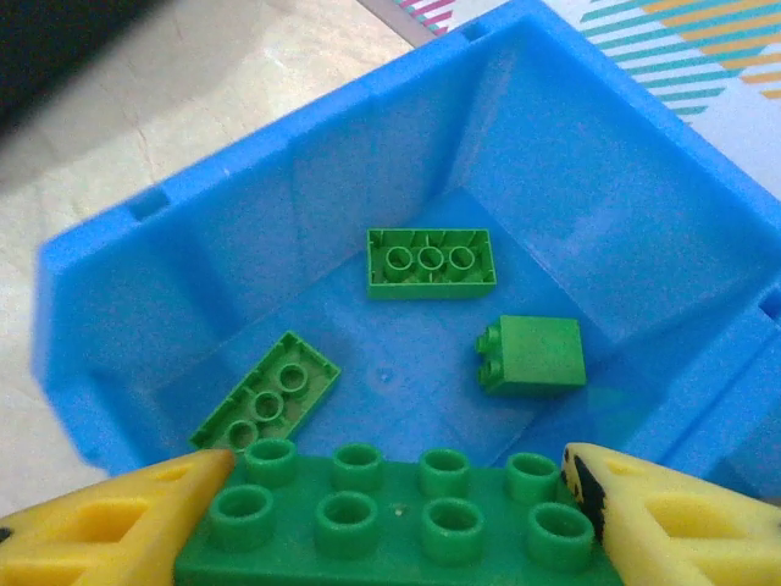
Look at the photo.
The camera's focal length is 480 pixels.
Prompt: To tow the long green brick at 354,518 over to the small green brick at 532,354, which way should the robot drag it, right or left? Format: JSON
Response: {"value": "right"}

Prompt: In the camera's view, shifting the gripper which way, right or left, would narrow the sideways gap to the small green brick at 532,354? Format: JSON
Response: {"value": "right"}

